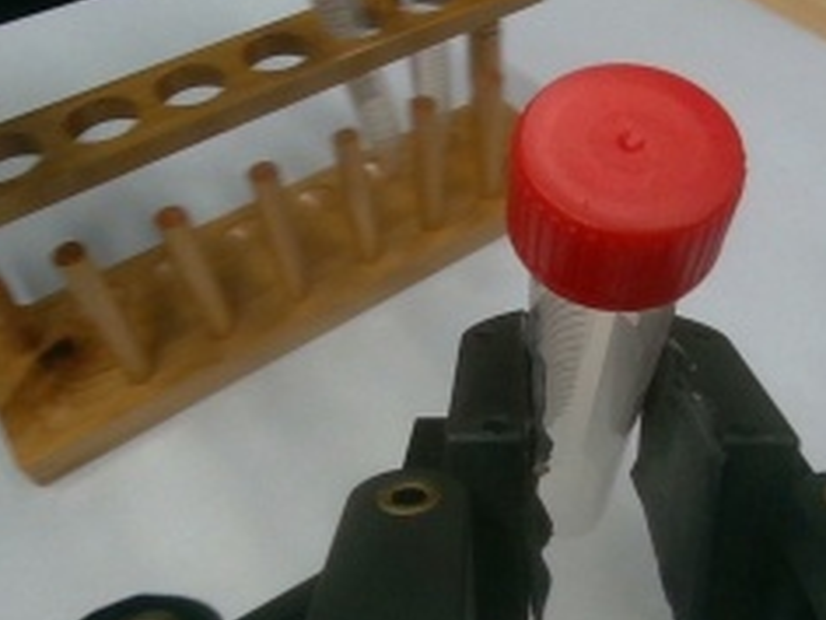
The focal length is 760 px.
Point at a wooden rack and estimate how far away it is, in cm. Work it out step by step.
Pixel: (148, 106)
Endpoints: (171, 62), (279, 354)
Size in pixels = sqrt((279 - 171)^2 + (354 - 62)^2) = 311 px
Physical size ≈ 10.4 cm
Depth = focal length * physical size / size in pixels = 760 * 10.4 / 311 = 25.4 cm
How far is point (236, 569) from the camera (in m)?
0.235
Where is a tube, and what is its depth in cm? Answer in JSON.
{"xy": [596, 394], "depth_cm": 8.4}
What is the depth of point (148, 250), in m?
0.296
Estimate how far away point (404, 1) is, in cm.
28.0
